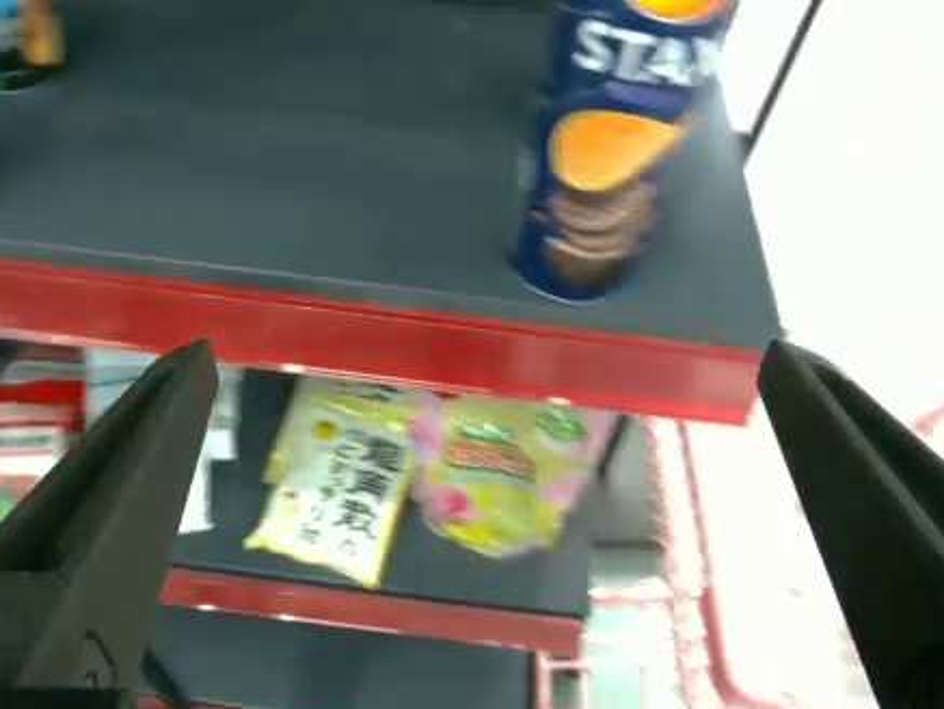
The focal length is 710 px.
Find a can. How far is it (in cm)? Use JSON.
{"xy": [636, 46], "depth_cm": 23.5}
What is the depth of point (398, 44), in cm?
47.8
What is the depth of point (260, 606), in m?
0.704
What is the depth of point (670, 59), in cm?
23.7
